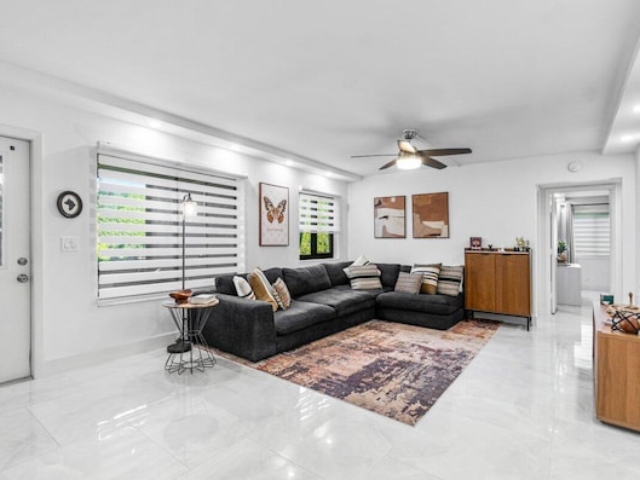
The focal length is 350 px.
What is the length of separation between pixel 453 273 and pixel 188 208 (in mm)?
3942

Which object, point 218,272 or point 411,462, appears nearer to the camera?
point 411,462

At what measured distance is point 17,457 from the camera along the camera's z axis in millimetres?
1948

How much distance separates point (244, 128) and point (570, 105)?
11.0 ft

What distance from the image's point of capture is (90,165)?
340cm

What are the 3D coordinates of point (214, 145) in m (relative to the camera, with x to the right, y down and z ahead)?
(-1.34, -1.20, 4.49)

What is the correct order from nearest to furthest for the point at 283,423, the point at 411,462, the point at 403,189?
the point at 411,462, the point at 283,423, the point at 403,189

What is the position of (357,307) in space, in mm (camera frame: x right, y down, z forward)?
(526, 954, 5007)

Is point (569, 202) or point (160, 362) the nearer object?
point (160, 362)

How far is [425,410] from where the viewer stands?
2.53 meters

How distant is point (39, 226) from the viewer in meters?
3.07

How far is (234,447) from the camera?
6.71 feet

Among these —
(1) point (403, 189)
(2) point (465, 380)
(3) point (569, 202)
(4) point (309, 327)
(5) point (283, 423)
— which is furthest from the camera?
(3) point (569, 202)

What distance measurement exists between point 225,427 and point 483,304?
429 centimetres

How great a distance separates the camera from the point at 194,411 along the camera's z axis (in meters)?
2.48

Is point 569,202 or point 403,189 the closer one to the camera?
point 403,189

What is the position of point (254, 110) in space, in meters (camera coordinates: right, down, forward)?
(-0.67, -1.32, 3.60)

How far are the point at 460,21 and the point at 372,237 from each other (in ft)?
16.3

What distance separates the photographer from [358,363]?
11.4 ft

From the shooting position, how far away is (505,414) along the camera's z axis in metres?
2.48

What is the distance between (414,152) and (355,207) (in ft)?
10.6

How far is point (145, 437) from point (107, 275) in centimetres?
194

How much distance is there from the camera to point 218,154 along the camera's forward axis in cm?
459
